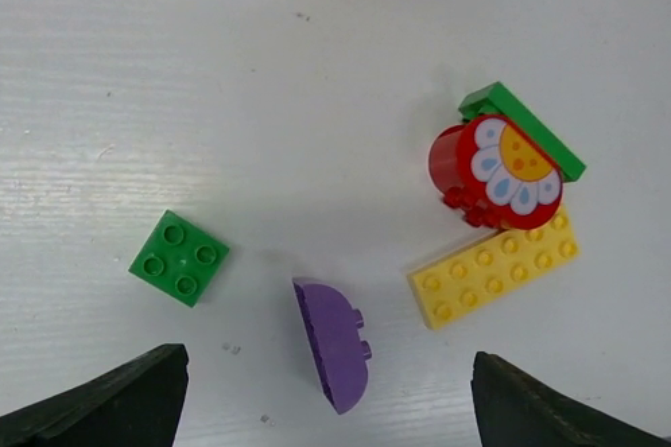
Measure the width of the green square brick from the image. I need it in cm. Answer: 3
How much jaw opening does the flat yellow plate @ (496,265) require in cm? Answer: 3
The green plate @ (542,136) — depth in cm? Answer: 25
